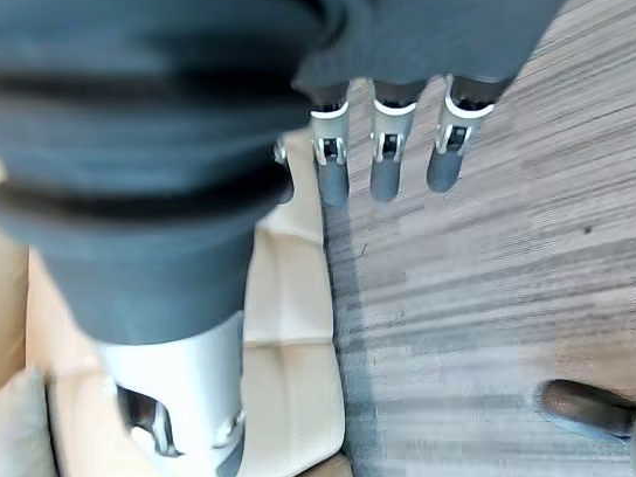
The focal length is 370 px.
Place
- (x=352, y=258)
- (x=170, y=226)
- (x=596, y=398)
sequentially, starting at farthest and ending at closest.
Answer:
(x=352, y=258), (x=596, y=398), (x=170, y=226)

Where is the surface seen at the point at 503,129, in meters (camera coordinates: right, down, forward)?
(0.321, -0.187, 0.668)

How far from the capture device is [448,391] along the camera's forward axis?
0.637 m

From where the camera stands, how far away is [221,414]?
99mm

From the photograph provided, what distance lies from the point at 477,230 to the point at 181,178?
67.4 cm

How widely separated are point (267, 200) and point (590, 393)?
0.644 m

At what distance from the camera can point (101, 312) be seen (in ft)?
0.203

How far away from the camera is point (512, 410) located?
0.582m

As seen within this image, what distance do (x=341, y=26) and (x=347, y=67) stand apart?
11 millimetres

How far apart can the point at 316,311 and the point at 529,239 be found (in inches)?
15.01

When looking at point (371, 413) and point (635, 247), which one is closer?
point (635, 247)

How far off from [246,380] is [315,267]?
28.0 cm

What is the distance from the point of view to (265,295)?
591 millimetres

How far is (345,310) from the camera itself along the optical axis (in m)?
0.776

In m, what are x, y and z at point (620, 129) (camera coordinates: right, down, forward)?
(0.447, -0.160, 0.569)

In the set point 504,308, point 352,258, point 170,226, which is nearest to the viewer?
point 170,226

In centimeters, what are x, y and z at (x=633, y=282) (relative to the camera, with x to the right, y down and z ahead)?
(44.5, 6.3, 52.5)

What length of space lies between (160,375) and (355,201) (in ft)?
2.462

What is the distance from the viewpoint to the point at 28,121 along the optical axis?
0.153 feet

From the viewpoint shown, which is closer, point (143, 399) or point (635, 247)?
point (143, 399)

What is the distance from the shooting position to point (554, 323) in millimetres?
569

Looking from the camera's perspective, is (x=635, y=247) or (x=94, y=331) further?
(x=635, y=247)

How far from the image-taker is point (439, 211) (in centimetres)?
70.5
